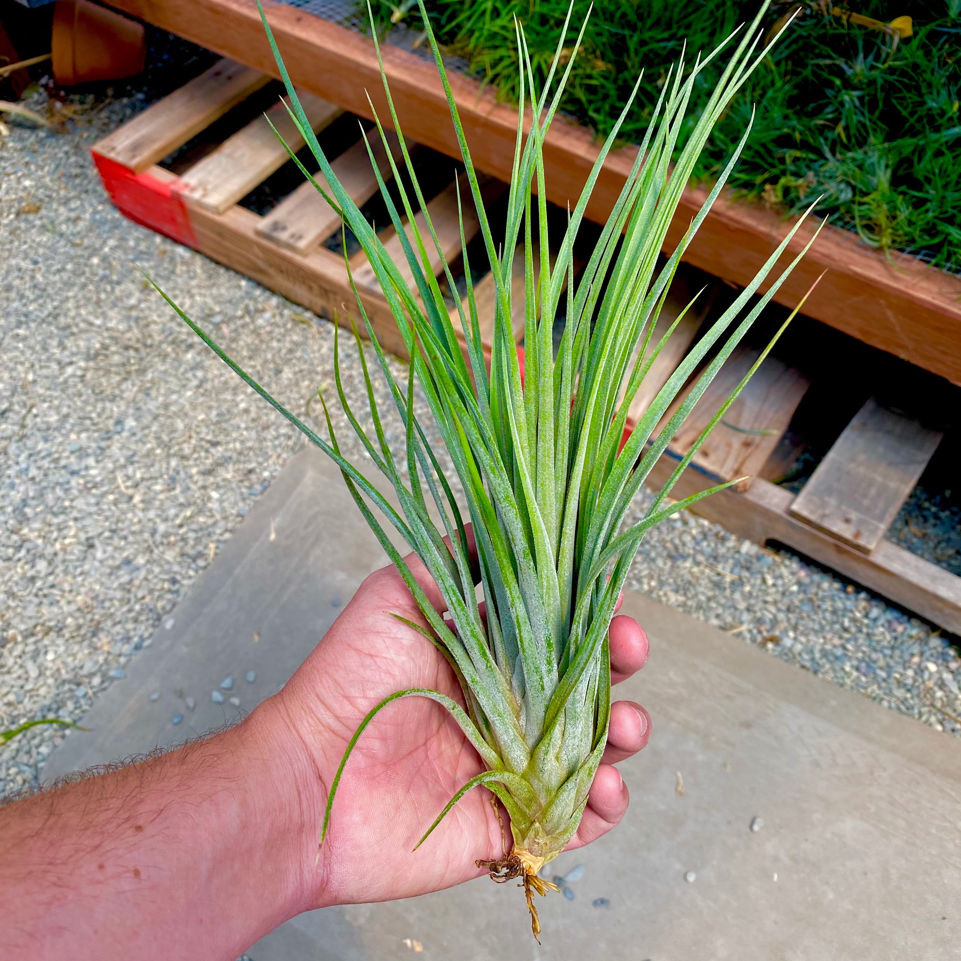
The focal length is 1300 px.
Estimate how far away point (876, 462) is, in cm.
166.6
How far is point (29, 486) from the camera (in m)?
1.80
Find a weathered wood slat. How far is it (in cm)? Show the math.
Position in the image: (182, 115)
Opposite edges: (111, 158), (258, 71)
Span in the image = sqrt((258 - 111)**2 + (158 - 71)**2) = 171 px
Real span ~ 27.0 cm
Distance = focal length * real span / span in the image = 1300 * 27.0 / 171 = 205.3 cm
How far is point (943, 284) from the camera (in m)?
1.48
